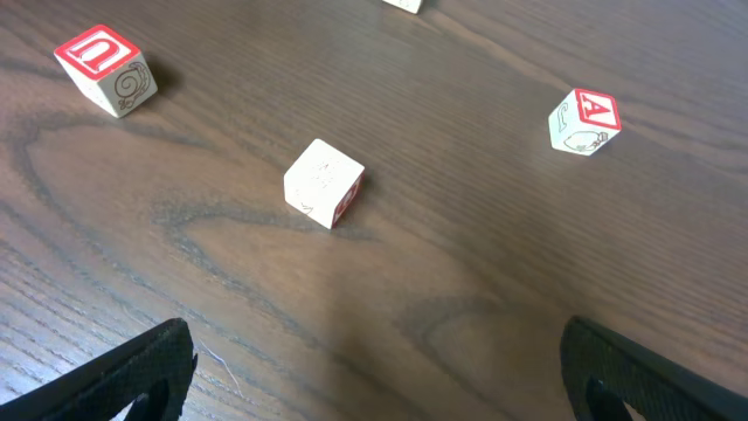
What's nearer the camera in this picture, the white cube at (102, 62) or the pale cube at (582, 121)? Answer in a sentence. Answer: Comparing the white cube at (102, 62) with the pale cube at (582, 121), the nearer to the camera is the white cube.
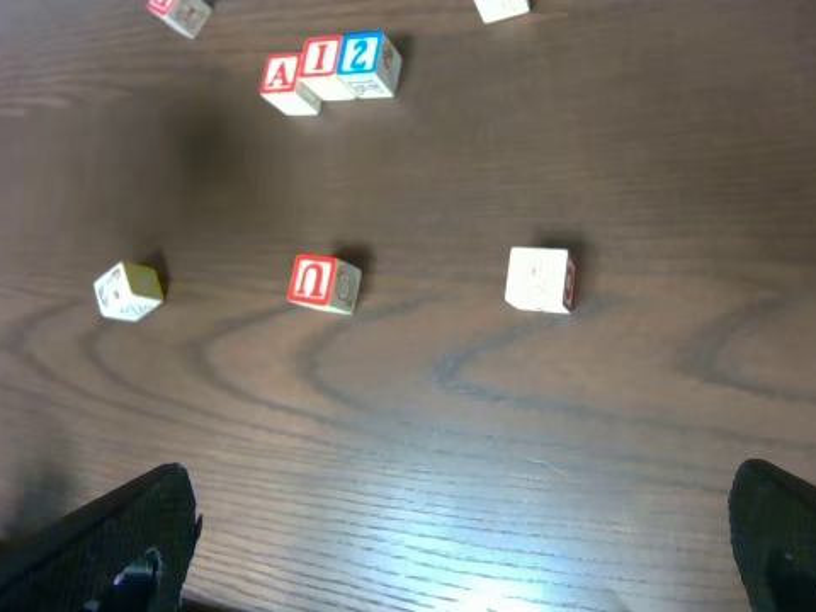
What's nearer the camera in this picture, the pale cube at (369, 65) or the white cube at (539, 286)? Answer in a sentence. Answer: Comparing the pale cube at (369, 65) with the white cube at (539, 286), the nearer to the camera is the white cube.
